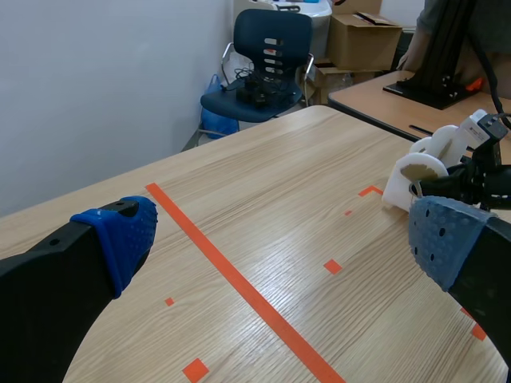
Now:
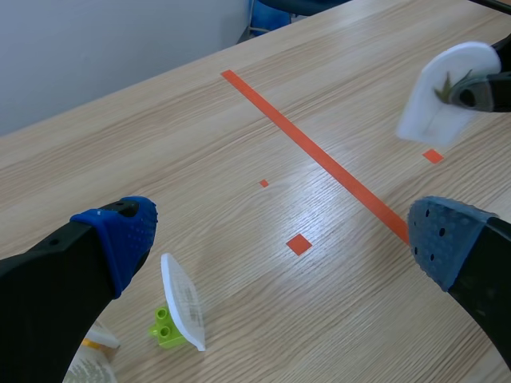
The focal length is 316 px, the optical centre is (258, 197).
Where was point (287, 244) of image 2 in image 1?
[183, 371]
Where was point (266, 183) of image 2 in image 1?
[171, 302]
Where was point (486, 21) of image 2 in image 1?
[380, 141]
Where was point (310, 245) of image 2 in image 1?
[207, 371]
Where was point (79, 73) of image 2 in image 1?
[21, 173]
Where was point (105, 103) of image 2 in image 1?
[23, 217]
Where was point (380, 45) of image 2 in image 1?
[293, 160]
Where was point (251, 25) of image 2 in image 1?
[202, 127]
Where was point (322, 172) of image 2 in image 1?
[229, 287]
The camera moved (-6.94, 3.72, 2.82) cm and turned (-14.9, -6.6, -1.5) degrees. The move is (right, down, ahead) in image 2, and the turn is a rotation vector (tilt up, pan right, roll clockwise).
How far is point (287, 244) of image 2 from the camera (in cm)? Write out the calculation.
In image 1: (183, 371)
Lens distortion: small
Corrected for the turn = (183, 371) rotated by (14.9, 6.6, 1.5) degrees = (223, 272)
Disparity in x = 223 - 287 = -64 px
Pixels from centre = 223 - 258 = -35 px
Depth = (focal length * move right - pixels from centre * move ahead) / disparity = (316 * (-6.94) - (-35) * 2.82) / (-64) = (-2193.04 - (-98.7)) / (-64) = -2094.34 / (-64) = 32.7 cm
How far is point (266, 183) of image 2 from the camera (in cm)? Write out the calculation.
In image 1: (171, 302)
Lens distortion: small
Corrected for the turn = (171, 302) rotated by (14.9, 6.6, 1.5) degrees = (211, 213)
Disparity in x = 211 - 266 = -55 px
Pixels from centre = 211 - 258 = -47 px
Depth = (focal length * move right - pixels from centre * move ahead) / disparity = (316 * (-6.94) - (-47) * 2.82) / (-55) = (-2193.04 - (-132.54)) / (-55) = -2060.5 / (-55) = 37.5 cm
